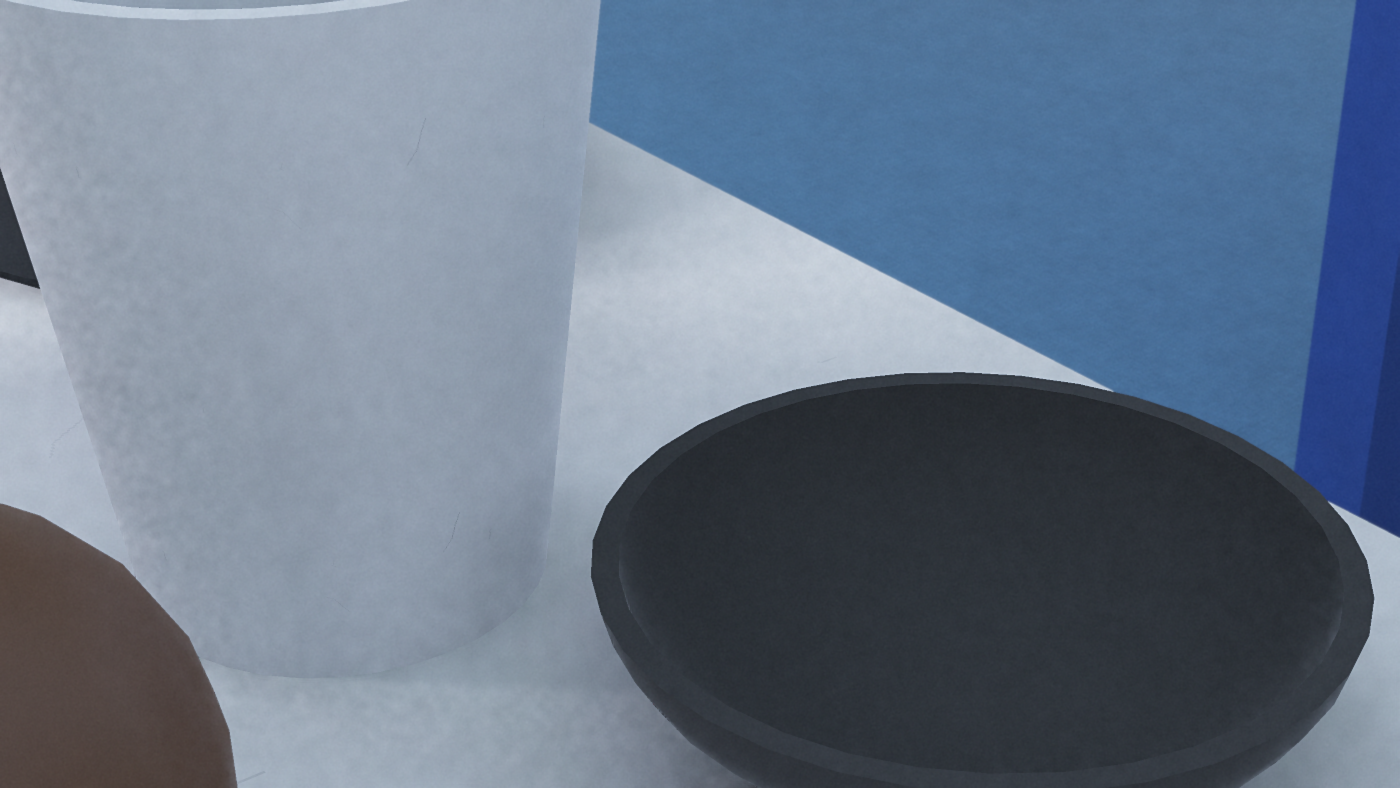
(1) Please report the distance between the lens and point <16, 693>.
Solution: roughly 167 millimeters
(2) Give the depth of the bowl at pixel <979, 589> relative to the camera.
Solution: roughly 259 millimeters
(3) the camera and point <1385, 662> less than 500 millimeters apart?
Solution: yes
(4) From where the camera is, is point <1146, 395> the more distant one compared to point <611, 394>?
Solution: yes
